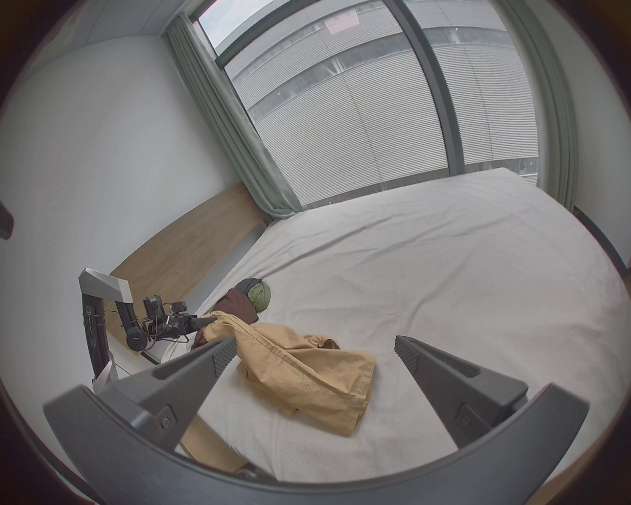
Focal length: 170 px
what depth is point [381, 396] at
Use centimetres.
Point [381, 396] sits about 27.0 cm away.
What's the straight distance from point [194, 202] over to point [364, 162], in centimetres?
About 127.3 cm apart.
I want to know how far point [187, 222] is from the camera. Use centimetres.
It's about 94.0 cm away.
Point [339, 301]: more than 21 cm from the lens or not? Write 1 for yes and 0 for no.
1
